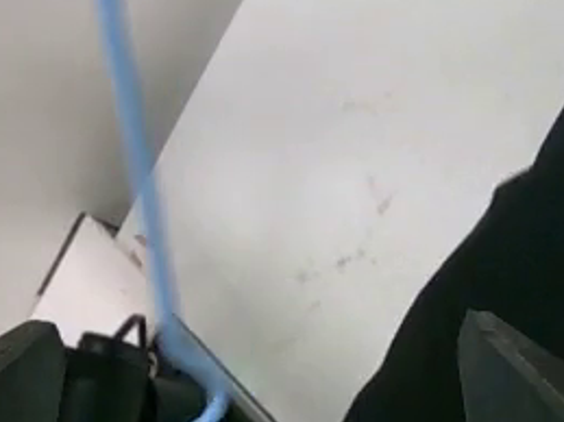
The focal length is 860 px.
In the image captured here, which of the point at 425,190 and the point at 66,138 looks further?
the point at 66,138

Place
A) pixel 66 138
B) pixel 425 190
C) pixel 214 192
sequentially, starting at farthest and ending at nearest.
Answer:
pixel 66 138 > pixel 214 192 > pixel 425 190

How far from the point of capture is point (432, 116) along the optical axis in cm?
56.0

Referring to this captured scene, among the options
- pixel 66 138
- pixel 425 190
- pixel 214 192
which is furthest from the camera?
pixel 66 138

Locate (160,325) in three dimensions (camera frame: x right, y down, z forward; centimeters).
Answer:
(-9.7, 9.1, 68.7)

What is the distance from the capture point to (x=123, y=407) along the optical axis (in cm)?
52.8

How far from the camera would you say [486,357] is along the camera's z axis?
0.130 metres

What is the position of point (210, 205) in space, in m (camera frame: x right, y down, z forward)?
(-0.059, -0.004, 0.705)

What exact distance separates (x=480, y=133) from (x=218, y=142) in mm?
262

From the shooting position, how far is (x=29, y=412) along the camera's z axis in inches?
5.12

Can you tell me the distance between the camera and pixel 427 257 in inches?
20.70

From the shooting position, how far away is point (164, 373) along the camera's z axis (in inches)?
25.86

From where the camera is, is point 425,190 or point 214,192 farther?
point 214,192

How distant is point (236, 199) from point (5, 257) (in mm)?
267

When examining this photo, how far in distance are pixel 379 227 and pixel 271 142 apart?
148 millimetres

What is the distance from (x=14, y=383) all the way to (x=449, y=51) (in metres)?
0.487

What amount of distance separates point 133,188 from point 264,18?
220 millimetres

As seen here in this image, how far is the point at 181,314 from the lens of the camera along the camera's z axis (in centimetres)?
68.4

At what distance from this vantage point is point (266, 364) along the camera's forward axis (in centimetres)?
59.6

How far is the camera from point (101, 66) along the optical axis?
0.796 meters

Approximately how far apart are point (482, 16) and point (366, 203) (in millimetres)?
143

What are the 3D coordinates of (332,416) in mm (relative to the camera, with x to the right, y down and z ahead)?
(31, 129, 540)
